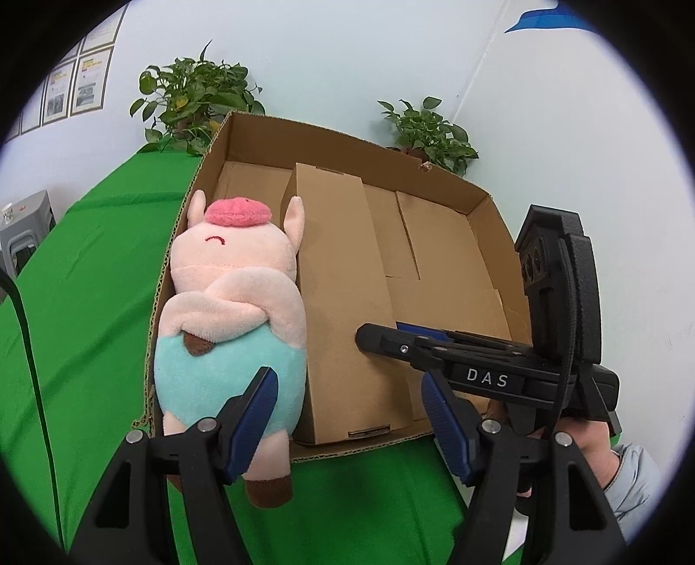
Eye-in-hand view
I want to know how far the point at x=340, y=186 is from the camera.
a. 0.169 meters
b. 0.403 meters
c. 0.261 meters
c
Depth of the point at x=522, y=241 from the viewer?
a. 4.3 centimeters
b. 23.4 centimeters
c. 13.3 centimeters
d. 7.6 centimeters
c
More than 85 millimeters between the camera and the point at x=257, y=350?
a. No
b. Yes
b
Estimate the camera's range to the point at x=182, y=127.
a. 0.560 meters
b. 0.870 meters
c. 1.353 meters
a
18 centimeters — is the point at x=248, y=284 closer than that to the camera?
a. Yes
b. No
a
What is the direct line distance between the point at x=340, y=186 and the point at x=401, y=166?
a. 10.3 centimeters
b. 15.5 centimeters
b
